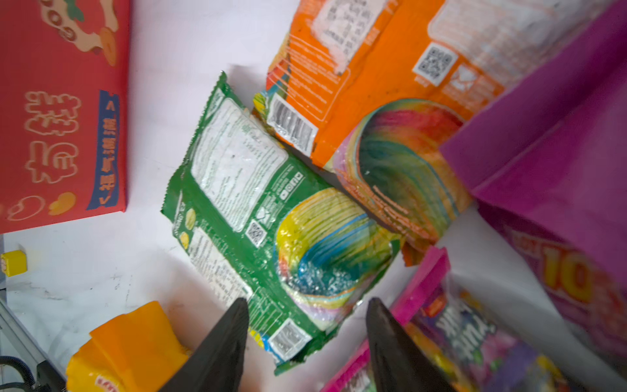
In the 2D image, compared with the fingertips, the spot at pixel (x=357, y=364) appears lower.
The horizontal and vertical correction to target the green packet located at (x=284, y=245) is 0.5 inches to the left and 0.3 inches up.
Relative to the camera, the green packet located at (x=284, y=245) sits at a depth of 4.8 inches.
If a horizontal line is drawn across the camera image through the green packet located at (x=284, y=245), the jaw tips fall below it.
